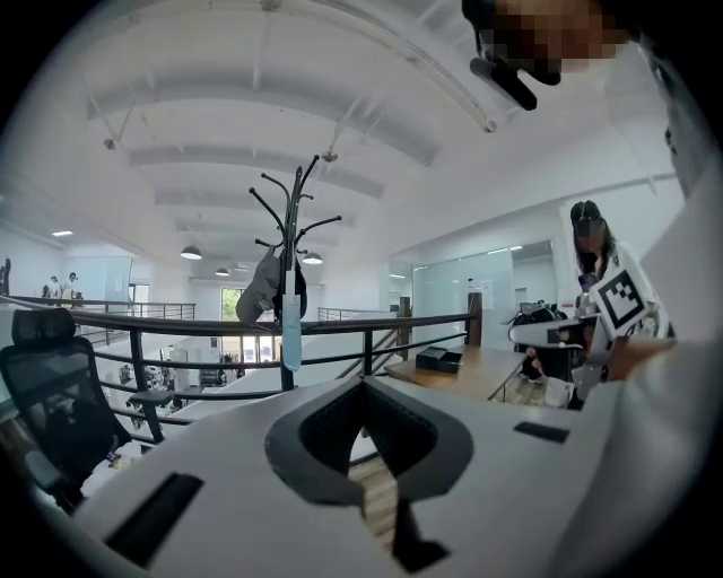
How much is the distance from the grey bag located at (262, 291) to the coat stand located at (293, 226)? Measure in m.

about 0.29 m

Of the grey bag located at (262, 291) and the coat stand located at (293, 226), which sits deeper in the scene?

the coat stand

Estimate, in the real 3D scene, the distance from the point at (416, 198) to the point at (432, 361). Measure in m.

about 2.91 m

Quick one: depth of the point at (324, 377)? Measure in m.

about 2.59 m

